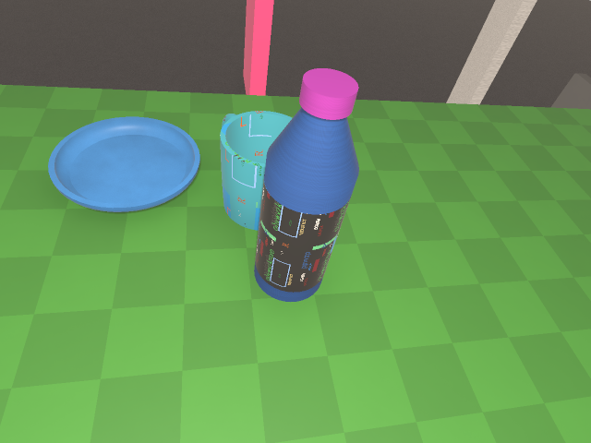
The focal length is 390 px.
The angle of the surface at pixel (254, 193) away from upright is 2°.
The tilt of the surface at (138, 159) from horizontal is 0°.
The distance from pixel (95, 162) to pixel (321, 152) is 27.1cm.
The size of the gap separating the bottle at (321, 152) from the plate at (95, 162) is 9.5cm.
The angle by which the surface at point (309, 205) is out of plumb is 0°.
